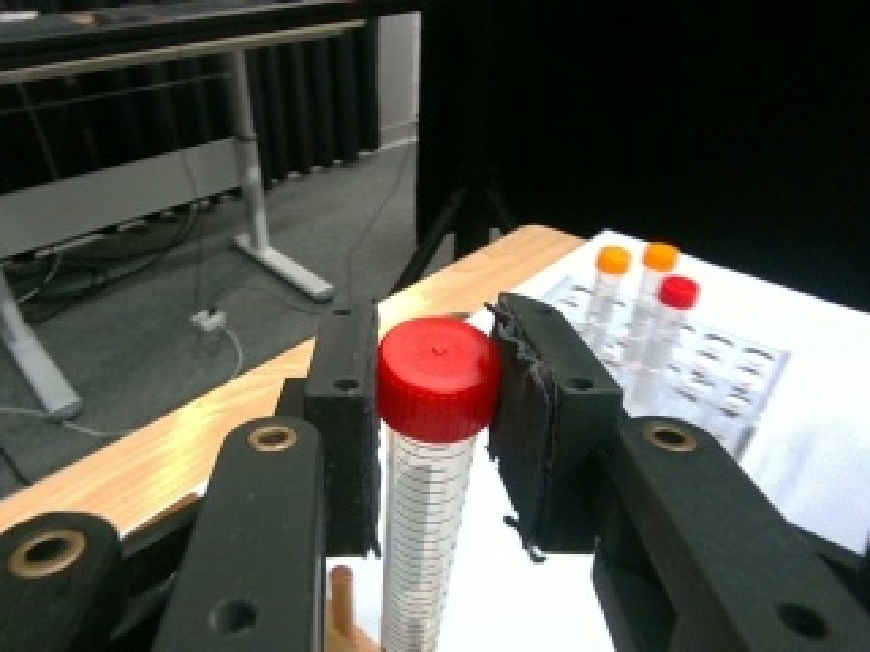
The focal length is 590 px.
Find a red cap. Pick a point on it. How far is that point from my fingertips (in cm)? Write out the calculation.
Where the fingertips would meet: pixel (430, 366), depth ≈ 11.4 cm
Red cap: pixel (439, 359), depth ≈ 8.7 cm
Forward = object depth − fingertip depth = 8.7 − 11.4 = -2.7 cm
Right of the fingertips ≈ -0.1 cm
Down from the fingertips ≈ -0.3 cm
Total distance = √(forward² + right² + down²) = √((-2.7)² + (-0.1)² + (-0.3)²) = 2.7 cm
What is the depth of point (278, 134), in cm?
237.5
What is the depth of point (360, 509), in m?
0.078
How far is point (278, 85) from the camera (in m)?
2.278
